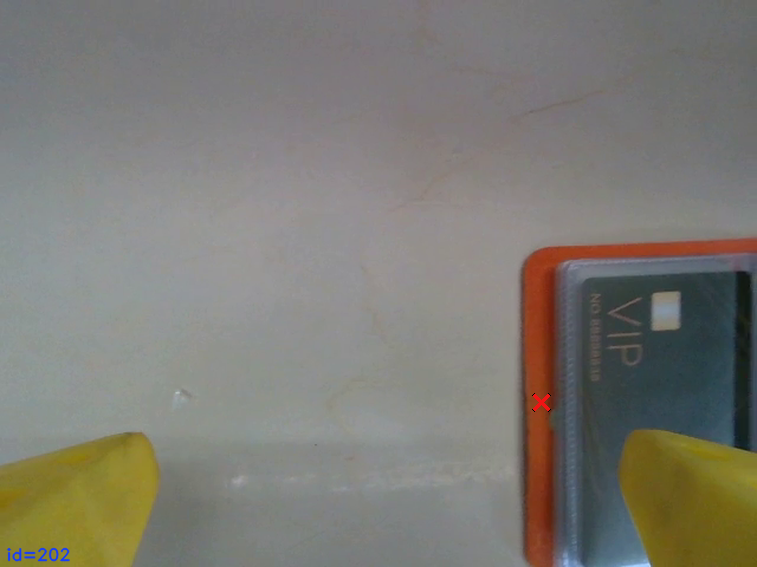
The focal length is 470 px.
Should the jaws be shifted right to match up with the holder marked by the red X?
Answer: yes
